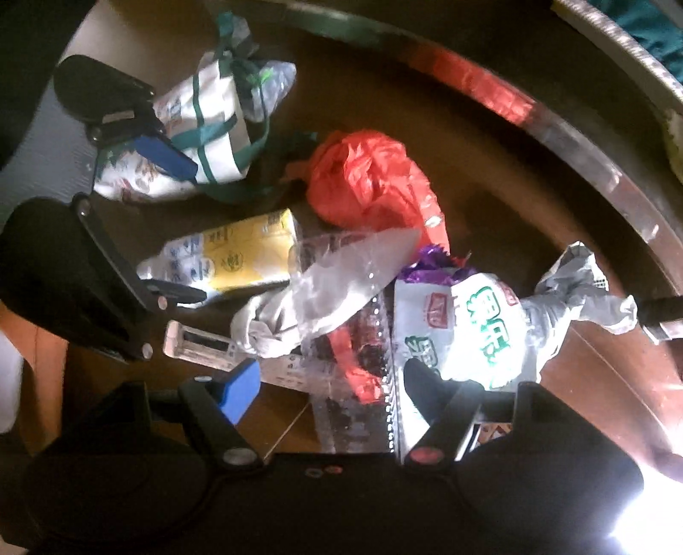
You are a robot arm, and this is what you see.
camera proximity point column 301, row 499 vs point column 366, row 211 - point column 301, row 499
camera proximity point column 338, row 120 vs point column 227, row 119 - point column 227, row 119
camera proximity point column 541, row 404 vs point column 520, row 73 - point column 541, row 404
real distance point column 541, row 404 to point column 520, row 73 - 8 in
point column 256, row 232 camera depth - 8 in
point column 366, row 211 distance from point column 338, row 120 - 5 in
